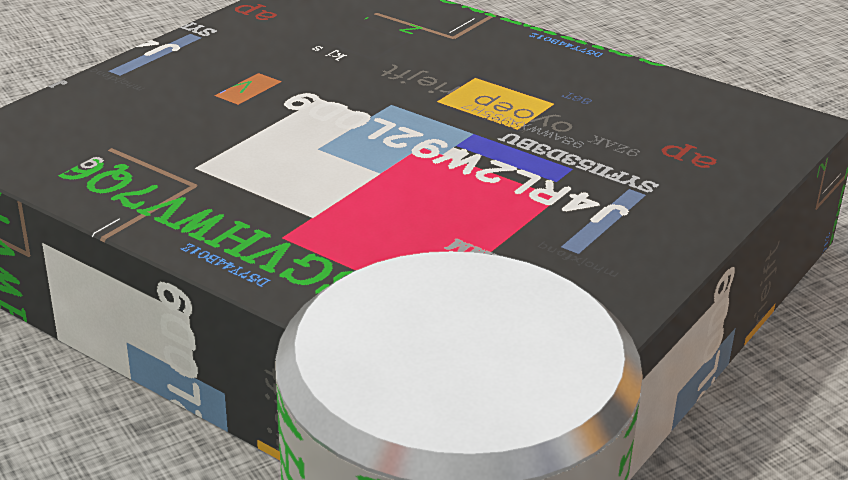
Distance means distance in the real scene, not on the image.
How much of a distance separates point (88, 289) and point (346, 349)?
0.585 feet

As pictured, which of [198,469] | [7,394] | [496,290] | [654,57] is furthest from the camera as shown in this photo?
[654,57]

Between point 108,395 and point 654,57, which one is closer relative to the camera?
point 108,395

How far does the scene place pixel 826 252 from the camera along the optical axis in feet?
1.630

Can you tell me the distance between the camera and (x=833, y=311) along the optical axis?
1.525ft

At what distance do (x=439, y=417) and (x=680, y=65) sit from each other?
423mm

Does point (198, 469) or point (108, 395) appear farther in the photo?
point (108, 395)

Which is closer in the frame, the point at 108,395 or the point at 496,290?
the point at 496,290

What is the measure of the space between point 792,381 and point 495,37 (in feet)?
0.607

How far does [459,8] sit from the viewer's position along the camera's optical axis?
0.552 metres

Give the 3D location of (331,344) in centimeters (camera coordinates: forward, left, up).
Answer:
(26.2, 1.9, -2.1)

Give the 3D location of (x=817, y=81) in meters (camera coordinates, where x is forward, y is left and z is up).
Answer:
(0.621, -0.186, 0.075)

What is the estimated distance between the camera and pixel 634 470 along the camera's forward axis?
390mm

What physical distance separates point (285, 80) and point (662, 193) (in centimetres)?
15.1

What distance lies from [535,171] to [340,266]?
0.280ft

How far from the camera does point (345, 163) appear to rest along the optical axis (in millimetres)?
440

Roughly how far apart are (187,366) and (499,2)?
1.161 feet

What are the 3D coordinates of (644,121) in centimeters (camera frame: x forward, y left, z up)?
(47.0, -7.9, 4.2)

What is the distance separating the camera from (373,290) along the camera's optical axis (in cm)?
27.9

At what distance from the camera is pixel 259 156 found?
44.2 centimetres

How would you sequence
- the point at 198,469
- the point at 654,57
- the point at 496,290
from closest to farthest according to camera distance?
1. the point at 496,290
2. the point at 198,469
3. the point at 654,57

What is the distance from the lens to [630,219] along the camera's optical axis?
0.414 m

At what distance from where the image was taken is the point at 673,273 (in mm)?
389
